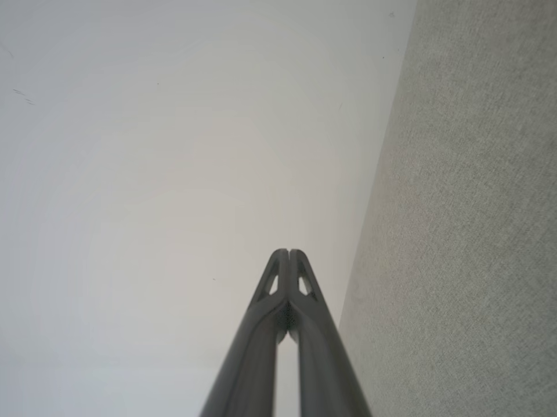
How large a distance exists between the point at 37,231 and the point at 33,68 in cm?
34.6

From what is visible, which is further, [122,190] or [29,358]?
[29,358]

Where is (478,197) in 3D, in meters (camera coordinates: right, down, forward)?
(0.121, -0.006, 0.169)

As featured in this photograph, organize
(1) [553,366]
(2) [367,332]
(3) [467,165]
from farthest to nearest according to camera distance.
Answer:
(2) [367,332] > (3) [467,165] > (1) [553,366]

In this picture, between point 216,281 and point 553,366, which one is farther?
point 216,281

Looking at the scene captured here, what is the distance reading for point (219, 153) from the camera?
60.6 cm

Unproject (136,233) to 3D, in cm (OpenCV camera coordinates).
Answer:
(-33.2, 5.8, 67.6)

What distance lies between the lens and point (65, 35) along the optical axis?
498 millimetres

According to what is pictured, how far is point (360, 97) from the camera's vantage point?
55.3cm

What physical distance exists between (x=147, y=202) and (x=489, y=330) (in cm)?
64.5

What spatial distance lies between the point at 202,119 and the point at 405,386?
53.8cm

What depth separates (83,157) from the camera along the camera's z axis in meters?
0.599

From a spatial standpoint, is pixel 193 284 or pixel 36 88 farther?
pixel 193 284

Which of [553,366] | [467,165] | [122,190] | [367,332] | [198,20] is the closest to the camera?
[553,366]

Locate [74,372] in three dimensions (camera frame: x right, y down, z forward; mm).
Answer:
(-616, 497, 856)

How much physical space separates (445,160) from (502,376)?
13.8 centimetres

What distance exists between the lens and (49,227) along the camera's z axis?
2.100 feet

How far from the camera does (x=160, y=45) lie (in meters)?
0.507

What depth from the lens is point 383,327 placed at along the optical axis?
31.3 centimetres

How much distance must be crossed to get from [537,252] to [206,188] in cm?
58.5

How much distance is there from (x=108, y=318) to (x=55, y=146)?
1.550ft

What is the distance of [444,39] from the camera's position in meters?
0.209

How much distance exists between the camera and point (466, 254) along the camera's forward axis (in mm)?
179
